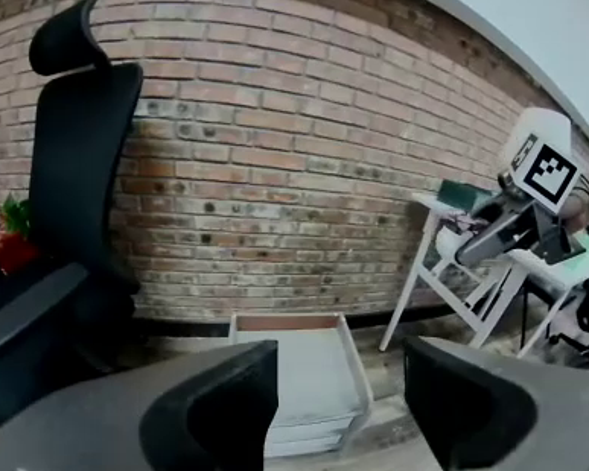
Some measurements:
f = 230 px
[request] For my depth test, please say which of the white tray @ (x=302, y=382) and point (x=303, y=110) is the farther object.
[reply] Point (x=303, y=110).
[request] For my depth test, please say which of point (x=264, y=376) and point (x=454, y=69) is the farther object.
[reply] Point (x=454, y=69).
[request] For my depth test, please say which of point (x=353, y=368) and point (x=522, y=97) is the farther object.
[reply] Point (x=522, y=97).
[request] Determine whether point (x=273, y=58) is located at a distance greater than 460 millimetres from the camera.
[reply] Yes.
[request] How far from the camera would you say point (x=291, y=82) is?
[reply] 626 millimetres.
